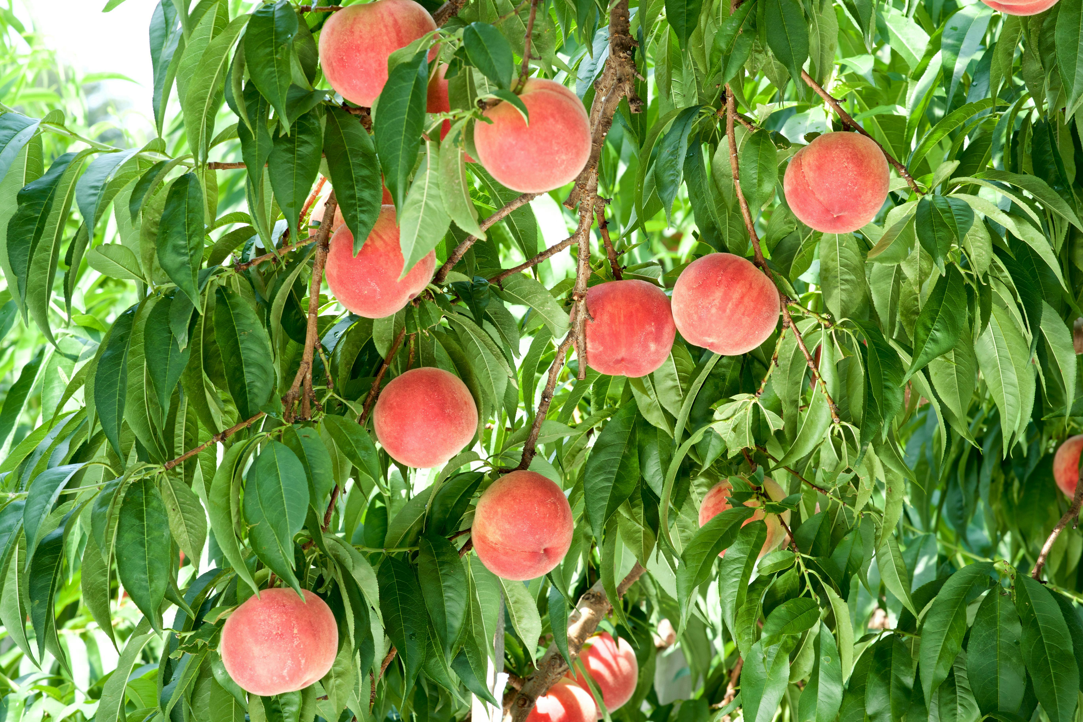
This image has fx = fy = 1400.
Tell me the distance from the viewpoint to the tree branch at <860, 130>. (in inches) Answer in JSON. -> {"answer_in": 43.9}
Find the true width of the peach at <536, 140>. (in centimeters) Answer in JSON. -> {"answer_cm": 7.9}
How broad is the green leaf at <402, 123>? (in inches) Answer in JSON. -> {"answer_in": 1.2}
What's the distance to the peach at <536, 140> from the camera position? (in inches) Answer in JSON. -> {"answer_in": 36.9}
